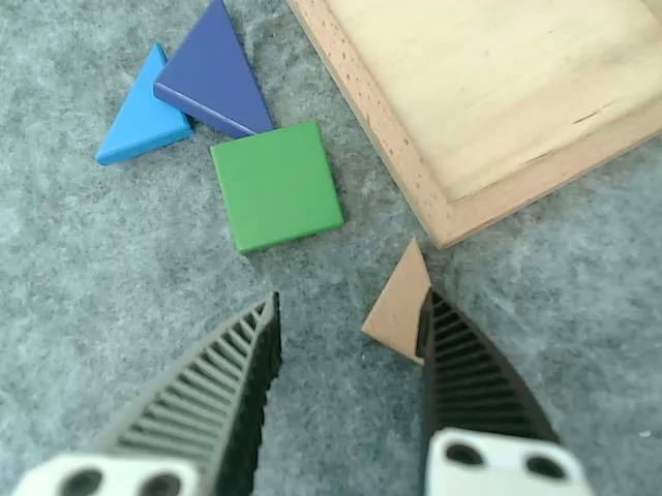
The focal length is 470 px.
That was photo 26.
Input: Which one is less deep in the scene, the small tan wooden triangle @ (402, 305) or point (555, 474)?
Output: Point (555, 474)
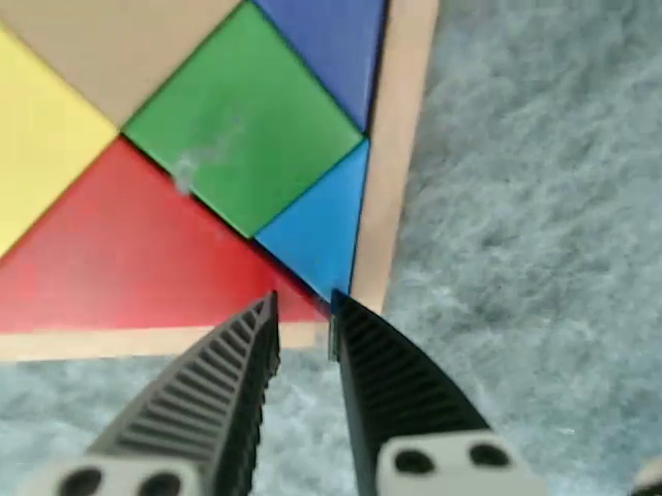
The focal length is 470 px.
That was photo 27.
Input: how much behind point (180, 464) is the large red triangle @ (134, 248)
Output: 3.5 centimetres
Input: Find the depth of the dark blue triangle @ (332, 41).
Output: 8.8 centimetres
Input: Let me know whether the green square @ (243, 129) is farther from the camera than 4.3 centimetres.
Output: Yes
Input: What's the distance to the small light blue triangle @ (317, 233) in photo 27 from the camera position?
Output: 11.2 centimetres
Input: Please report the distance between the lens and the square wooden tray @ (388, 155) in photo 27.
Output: 10.4 centimetres
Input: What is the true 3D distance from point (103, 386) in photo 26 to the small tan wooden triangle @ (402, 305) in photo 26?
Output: 9.0 centimetres
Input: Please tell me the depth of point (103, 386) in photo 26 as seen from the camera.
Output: 13.9 centimetres
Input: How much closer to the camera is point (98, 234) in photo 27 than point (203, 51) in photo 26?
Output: 4.3 centimetres
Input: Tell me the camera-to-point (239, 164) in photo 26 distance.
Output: 13.2 centimetres
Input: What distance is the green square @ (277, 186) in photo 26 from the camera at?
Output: 13.1 centimetres
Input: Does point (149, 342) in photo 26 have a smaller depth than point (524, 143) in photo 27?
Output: No
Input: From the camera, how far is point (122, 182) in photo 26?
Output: 14.9 centimetres
